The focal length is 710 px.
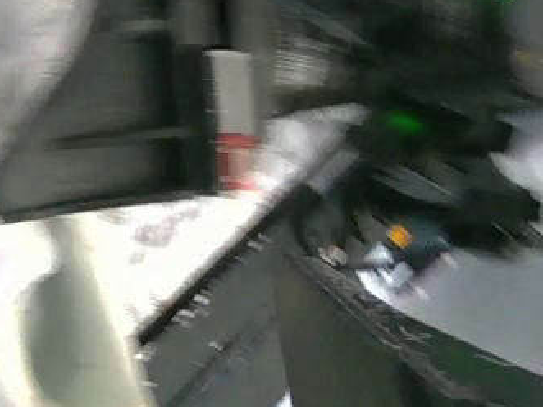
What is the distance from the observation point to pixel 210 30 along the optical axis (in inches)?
9.61

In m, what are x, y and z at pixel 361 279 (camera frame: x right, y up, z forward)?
(0.067, -0.060, 0.586)

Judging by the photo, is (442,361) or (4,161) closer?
(442,361)

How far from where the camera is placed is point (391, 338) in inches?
3.97

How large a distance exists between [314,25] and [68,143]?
4.10 inches

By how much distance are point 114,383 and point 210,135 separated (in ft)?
0.45

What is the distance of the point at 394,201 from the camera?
55.1 cm

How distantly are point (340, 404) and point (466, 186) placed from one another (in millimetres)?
263

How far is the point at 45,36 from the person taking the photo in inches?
14.61

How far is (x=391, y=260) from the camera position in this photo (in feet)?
2.00

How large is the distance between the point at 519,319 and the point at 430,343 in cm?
70.8

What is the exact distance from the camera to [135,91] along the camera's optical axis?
9.48 inches

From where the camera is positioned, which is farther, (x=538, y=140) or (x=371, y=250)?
(x=371, y=250)

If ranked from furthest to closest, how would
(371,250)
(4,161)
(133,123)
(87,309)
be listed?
(371,250), (87,309), (133,123), (4,161)

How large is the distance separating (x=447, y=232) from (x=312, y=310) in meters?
0.40

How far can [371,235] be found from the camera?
57.1cm

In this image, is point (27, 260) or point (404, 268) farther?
point (404, 268)

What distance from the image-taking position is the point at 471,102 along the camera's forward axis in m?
0.28

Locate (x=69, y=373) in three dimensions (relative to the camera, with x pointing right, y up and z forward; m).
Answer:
(-0.094, -0.080, 0.320)

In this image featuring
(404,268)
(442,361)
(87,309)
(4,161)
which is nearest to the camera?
(442,361)

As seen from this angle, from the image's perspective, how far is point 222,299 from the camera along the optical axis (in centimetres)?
48.5

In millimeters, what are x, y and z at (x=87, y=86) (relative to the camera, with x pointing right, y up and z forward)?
(-62, 40, 230)

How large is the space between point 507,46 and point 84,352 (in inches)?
8.50
